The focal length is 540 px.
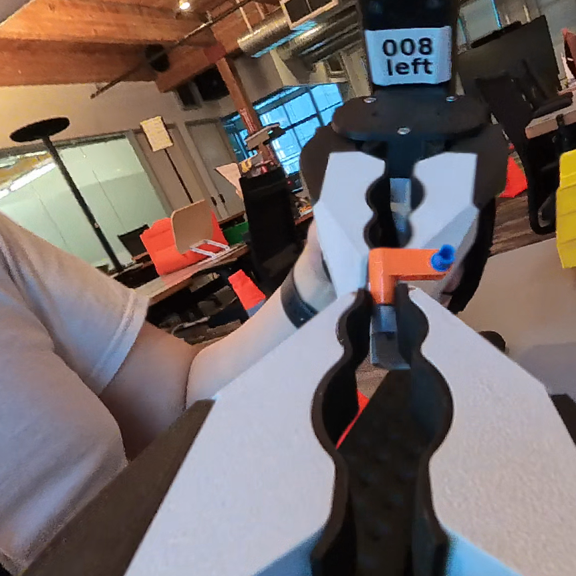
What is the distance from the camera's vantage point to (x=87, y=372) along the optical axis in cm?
43.2

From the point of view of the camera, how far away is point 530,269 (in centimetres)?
58.8

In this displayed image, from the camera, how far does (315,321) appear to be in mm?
117

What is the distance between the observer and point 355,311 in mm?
121

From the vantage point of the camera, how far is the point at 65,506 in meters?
0.321

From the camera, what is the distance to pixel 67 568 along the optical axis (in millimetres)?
71

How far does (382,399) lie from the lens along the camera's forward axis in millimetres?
398

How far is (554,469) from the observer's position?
0.235ft
